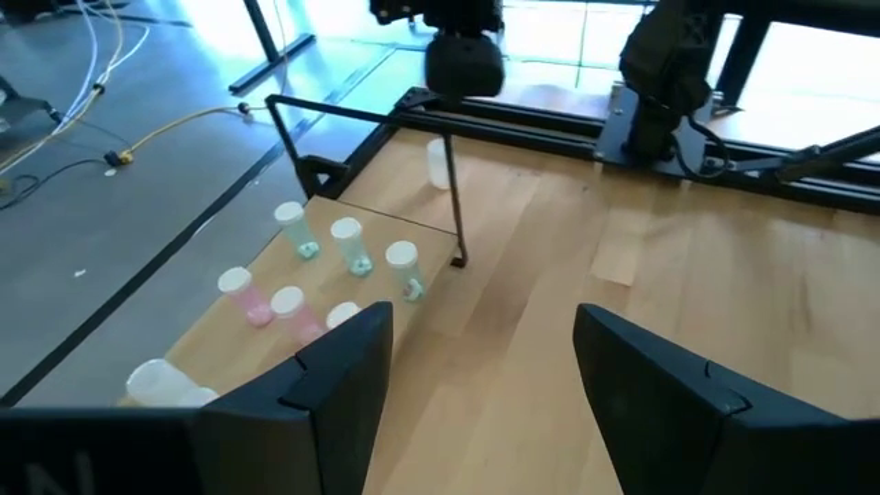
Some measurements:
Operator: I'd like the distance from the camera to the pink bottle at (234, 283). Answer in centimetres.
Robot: around 38 centimeters
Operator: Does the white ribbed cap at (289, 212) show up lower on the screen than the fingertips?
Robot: no
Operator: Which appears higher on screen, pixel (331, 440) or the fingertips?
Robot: the fingertips
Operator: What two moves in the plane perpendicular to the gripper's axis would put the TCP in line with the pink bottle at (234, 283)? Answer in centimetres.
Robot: left 19 centimeters; down 10 centimeters
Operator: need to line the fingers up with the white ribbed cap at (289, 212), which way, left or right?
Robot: left
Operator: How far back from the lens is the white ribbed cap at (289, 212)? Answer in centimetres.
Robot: around 43 centimeters
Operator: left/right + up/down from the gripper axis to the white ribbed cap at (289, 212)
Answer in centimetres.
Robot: left 16 centimeters; down 6 centimeters
